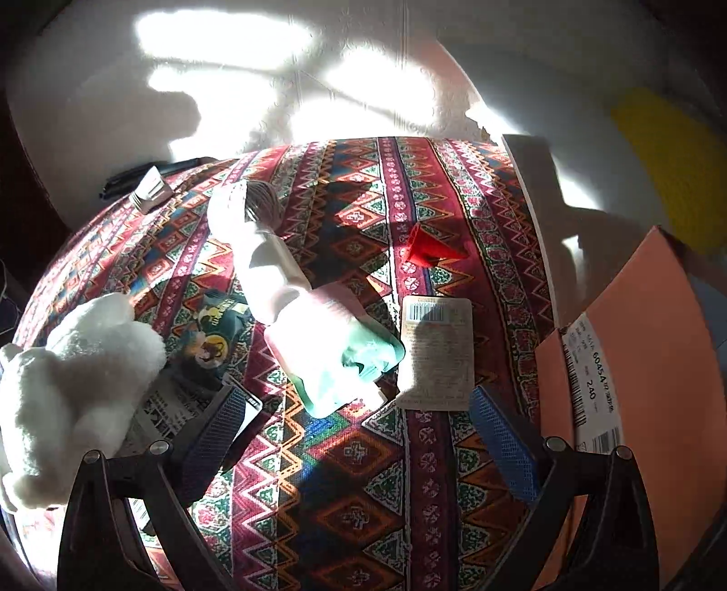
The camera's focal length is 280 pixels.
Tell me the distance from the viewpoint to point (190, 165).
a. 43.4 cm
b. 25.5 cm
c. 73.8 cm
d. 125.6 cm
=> a
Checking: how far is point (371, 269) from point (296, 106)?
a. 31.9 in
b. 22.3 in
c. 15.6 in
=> c
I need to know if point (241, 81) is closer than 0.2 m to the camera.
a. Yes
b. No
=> b
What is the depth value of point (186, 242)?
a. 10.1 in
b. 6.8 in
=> a
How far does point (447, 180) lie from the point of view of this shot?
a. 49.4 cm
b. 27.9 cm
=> b
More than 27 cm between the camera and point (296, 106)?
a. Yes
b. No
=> a
